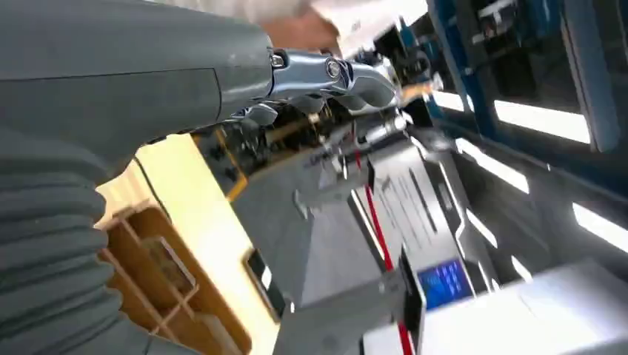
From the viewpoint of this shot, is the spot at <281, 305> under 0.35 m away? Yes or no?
No
